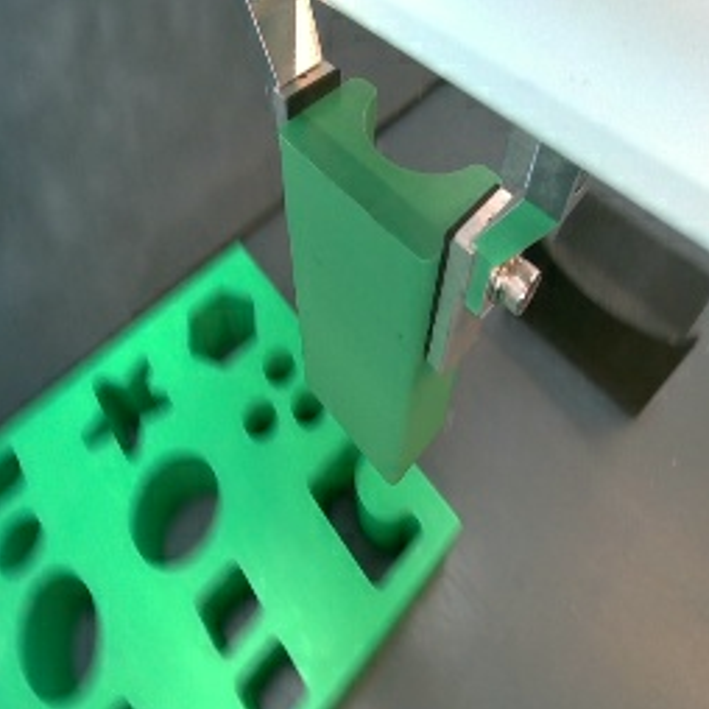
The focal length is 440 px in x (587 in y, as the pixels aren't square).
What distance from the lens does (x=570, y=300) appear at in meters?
0.327

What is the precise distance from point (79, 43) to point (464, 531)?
15.95 inches

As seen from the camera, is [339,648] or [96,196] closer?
[339,648]

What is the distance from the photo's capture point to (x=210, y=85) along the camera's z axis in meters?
0.392

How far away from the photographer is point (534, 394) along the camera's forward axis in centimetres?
34.3

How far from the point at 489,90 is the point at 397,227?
0.140ft

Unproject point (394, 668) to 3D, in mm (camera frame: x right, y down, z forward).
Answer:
(24, 143, 263)

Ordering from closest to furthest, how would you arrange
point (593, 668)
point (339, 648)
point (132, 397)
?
point (339, 648) < point (593, 668) < point (132, 397)

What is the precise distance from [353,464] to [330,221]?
7.28 inches

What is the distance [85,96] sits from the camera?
13.56 inches

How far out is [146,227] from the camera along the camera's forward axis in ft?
1.227

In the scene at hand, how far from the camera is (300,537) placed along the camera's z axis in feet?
0.815

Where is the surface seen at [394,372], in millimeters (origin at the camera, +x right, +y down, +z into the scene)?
(13, 5, 146)

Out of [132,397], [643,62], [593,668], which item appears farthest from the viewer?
[132,397]

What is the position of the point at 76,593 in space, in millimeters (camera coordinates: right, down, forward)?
(-169, 109, 260)

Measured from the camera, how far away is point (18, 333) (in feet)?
1.085

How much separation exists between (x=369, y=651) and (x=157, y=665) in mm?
110

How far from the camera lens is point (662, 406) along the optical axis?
0.337 metres

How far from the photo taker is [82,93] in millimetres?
343

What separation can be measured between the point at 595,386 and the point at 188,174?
370 mm

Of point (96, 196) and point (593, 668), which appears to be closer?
point (593, 668)

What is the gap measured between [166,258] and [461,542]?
301 millimetres
